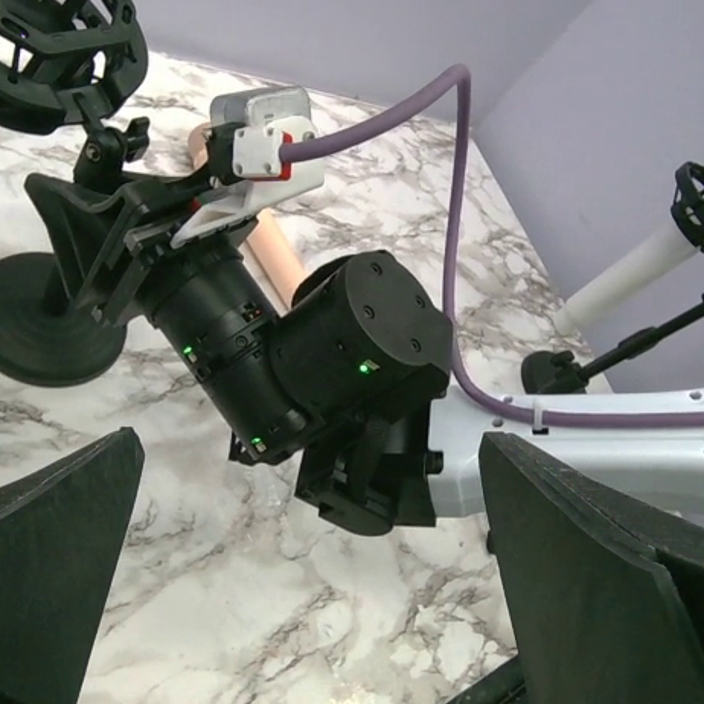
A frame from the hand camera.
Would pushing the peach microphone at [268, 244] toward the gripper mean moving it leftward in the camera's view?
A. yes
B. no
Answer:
B
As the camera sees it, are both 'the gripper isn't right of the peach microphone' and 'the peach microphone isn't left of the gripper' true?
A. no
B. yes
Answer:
A
